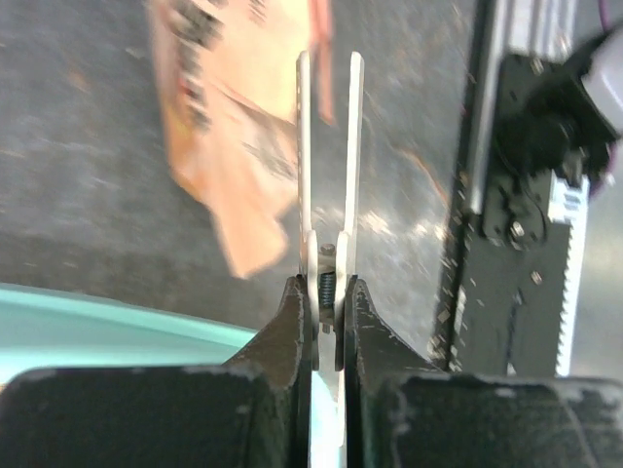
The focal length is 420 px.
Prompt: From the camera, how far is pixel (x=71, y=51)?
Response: 0.40 m

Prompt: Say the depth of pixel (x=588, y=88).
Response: 0.27 m

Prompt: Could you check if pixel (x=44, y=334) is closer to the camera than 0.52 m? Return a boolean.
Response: true

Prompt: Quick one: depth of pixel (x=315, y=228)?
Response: 0.41 m

